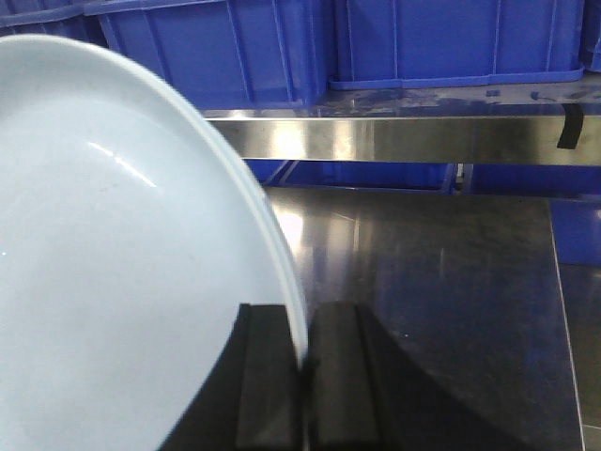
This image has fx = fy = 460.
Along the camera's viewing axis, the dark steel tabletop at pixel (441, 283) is 45.2 cm out.
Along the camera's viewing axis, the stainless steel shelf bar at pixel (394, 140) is 56.3 cm out.
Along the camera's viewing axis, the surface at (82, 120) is 15.1 cm out.
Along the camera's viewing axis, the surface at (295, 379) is 8.7 cm out.
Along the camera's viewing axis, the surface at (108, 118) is 14.7 cm out.
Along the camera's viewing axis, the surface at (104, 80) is 13.9 cm out.
